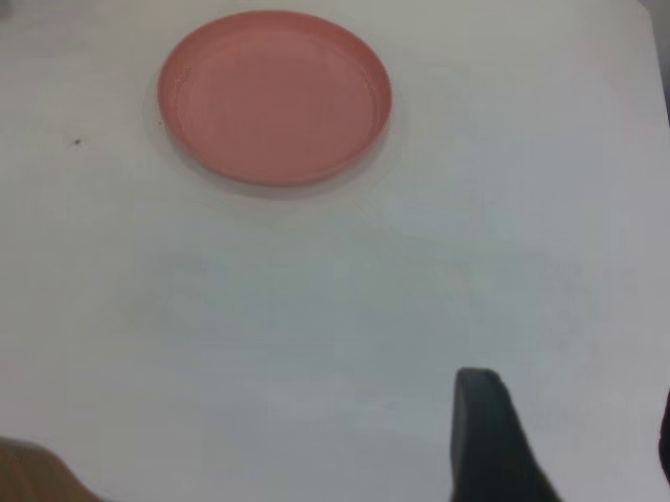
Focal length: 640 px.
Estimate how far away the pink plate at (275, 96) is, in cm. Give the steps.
Physical size ≈ 20.6 cm
Edge pixels: (158, 98), (391, 98)
Apparent size = 391 - 158 = 233 px
Distance = focal length · physical size / apparent size = 640 · 20.6 / 233 = 56.6 cm
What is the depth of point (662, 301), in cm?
49.9
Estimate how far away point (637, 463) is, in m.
0.430
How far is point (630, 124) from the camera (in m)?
0.597
